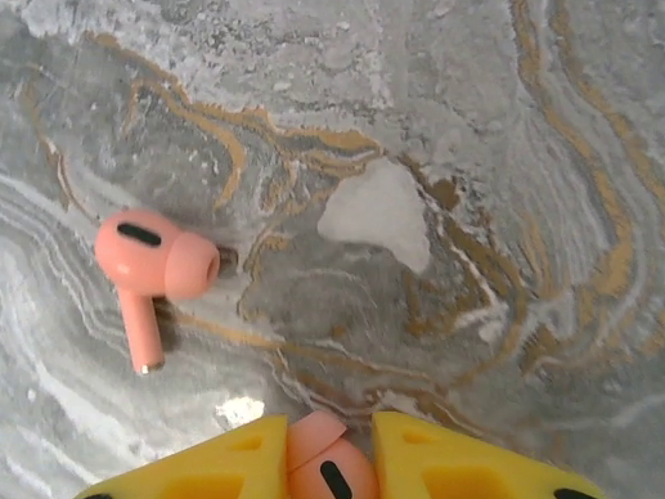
Seen from the camera, the point at <301, 480> lies at a depth of 82 mm.
The scene depth at the point at <207, 376> is 104 mm.
The actual distance between the point at <165, 479> and the point at <551, 416> is close to 67 mm.
Comparing how far the point at <256, 3> and the point at <165, 479> are from the camera, the farther is the point at <256, 3>.
A string stretched from the point at <207, 376> to the point at <583, 208> would measure 78 mm.
The depth of the point at <479, 136> is 88 mm.
